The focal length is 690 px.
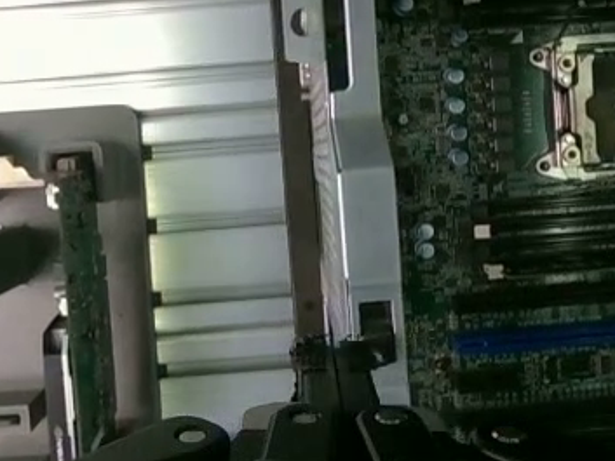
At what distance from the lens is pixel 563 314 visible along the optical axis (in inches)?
14.28

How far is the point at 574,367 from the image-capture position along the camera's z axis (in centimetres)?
36.8

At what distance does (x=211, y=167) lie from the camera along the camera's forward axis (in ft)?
1.200

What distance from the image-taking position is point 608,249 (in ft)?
1.175

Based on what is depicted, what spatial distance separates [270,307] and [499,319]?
12.0cm

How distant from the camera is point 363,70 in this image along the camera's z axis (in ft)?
0.701

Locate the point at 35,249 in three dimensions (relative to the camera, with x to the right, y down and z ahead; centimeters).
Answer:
(-14.5, 1.0, 36.4)

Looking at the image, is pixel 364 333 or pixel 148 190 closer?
pixel 364 333

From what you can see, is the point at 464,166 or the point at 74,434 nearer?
the point at 74,434

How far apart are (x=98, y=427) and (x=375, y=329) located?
0.574ft

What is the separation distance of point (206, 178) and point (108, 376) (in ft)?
0.368

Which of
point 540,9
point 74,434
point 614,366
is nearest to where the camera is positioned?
point 74,434

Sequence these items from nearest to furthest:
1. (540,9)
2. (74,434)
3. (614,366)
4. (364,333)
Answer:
(364,333)
(74,434)
(540,9)
(614,366)

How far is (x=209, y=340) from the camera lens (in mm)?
378

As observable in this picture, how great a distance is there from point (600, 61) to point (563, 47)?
0.065 feet

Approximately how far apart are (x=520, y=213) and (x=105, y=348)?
220 millimetres

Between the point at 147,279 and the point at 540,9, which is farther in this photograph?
the point at 147,279

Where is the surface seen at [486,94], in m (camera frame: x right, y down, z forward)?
(0.092, -0.070, 0.347)

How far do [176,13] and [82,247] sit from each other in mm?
134

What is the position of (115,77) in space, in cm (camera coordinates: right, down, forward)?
(-10.2, -8.2, 35.8)

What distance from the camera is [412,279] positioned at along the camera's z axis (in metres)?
0.360

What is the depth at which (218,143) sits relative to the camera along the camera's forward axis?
36.4 centimetres

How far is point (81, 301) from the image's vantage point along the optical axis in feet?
0.998
